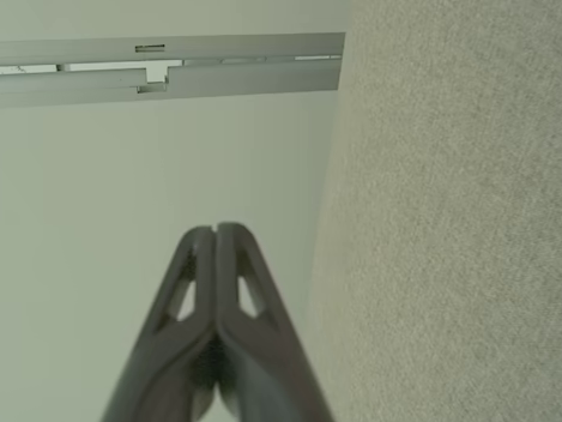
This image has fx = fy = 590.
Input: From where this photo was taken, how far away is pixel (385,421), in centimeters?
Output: 34.7 cm.
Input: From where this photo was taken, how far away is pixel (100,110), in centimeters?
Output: 65.9 cm.
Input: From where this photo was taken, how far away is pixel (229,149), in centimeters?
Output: 72.8 cm.
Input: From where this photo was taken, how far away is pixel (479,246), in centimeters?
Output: 24.5 cm.
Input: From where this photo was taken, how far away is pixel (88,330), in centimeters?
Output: 82.6 cm.
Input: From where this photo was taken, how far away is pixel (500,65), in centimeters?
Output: 22.7 cm.
